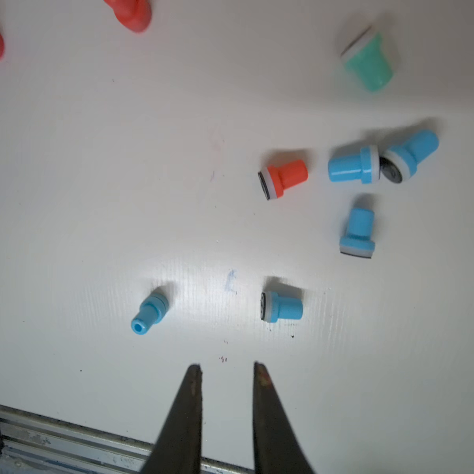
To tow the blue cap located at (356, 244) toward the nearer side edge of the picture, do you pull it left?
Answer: No.
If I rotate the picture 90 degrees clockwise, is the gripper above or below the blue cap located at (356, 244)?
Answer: Above.
